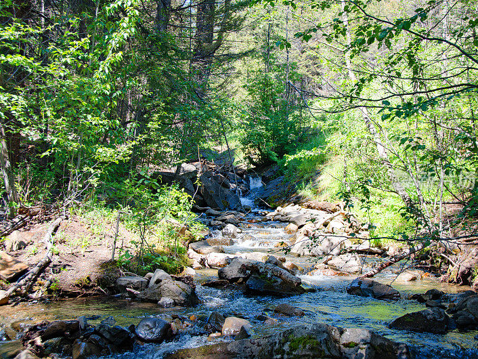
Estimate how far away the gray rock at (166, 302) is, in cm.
539.1
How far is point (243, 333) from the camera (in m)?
4.316
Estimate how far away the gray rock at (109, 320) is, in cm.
430.5
